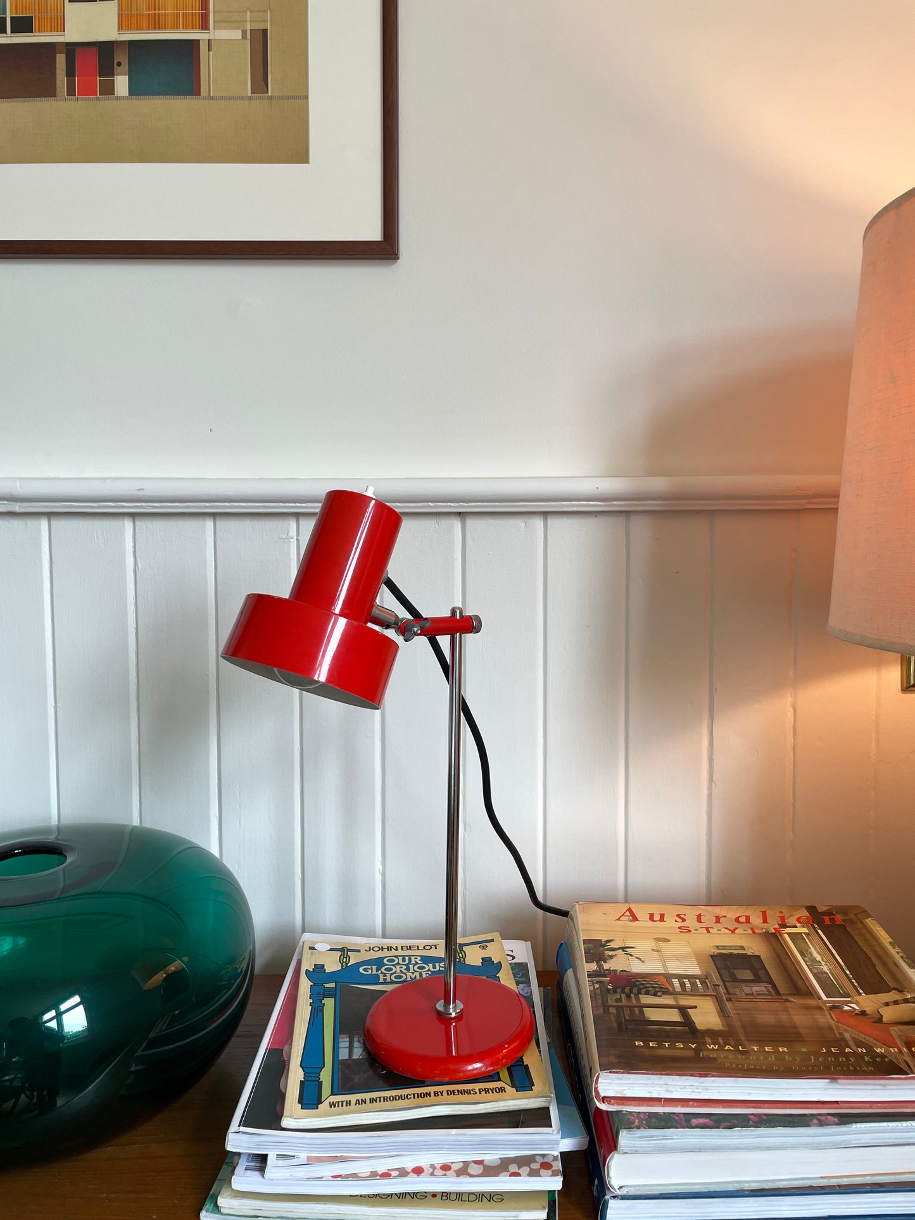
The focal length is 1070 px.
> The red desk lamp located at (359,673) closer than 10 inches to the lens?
Nope
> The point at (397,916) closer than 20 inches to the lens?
Nope
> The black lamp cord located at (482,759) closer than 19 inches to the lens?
Nope
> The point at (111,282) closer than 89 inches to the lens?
Yep
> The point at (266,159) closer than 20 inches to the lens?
Nope
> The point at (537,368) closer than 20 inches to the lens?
Nope
